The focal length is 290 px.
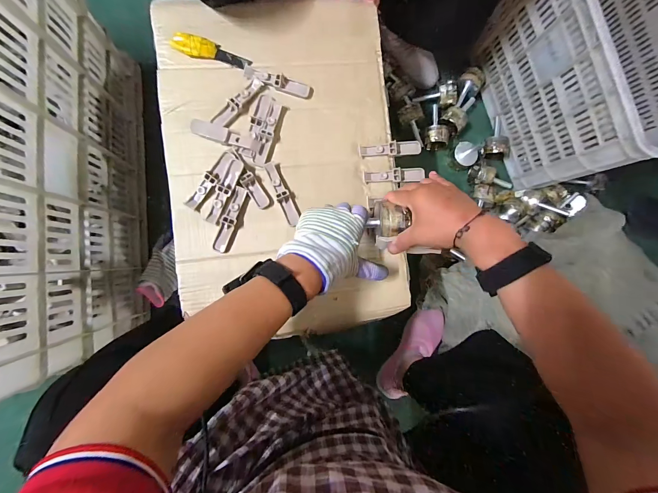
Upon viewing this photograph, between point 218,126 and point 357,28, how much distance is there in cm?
27.2

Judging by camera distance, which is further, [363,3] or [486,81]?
[486,81]

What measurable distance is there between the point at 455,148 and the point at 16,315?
88.2cm

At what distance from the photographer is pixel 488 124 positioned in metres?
0.790

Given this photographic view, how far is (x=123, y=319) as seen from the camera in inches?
23.07

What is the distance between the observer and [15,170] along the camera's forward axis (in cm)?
37.5

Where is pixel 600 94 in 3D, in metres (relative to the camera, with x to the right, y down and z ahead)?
(0.499, -0.279, 0.536)

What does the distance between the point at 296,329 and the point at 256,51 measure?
428 mm

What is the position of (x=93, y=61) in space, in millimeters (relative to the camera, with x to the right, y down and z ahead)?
(-435, -342, 538)

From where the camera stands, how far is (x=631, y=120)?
19.48 inches

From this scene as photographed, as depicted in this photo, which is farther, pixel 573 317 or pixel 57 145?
pixel 57 145

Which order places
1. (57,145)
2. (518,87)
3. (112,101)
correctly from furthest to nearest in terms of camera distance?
(518,87)
(112,101)
(57,145)

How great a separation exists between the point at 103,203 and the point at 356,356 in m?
0.613

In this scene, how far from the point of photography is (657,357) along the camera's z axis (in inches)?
23.54

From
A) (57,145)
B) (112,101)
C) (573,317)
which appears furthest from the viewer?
(112,101)

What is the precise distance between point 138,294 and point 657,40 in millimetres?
1306

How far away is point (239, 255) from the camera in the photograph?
435 mm

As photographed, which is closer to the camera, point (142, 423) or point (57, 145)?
point (142, 423)

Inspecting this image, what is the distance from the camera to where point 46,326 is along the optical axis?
408 mm

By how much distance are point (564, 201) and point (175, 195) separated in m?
0.880

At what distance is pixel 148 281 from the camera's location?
64.0 centimetres

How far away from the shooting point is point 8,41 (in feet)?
1.216

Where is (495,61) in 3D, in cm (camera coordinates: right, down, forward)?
(41.1, -45.8, 71.9)
